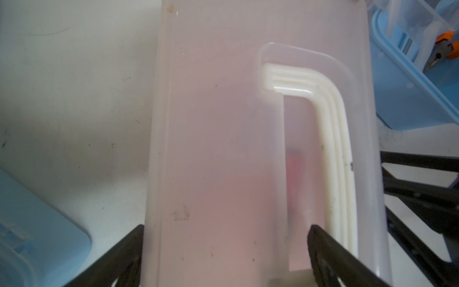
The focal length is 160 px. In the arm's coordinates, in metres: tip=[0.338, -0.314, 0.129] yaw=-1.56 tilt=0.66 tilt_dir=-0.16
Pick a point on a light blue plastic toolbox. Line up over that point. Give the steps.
Light blue plastic toolbox: pixel (416, 98)
Where the gripper would land: (217, 200)
Gap right in the picture ≈ 0.228 m
Gap up in the picture ≈ 0.113 m
Picture right, in the arm's axes = (cos(yaw), sin(yaw)) = (cos(-1.56), sin(-1.56)) = (0.011, -1.000)
Picture up, in the arm's axes = (-sin(yaw), cos(yaw)) = (1.000, 0.011)
Move = gap right * picture right + gap up * picture up = 0.228 * (0.011, -1.000) + 0.113 * (1.000, 0.011) = (0.116, -0.227) m
New position = tip + move = (0.338, -0.314) + (0.116, -0.227) = (0.454, -0.541) m
Distance to move = sqrt(0.116^2 + (-0.227)^2) = 0.255 m
Lined up to begin with (within 0.02 m)? 0.255 >= 0.02, so no
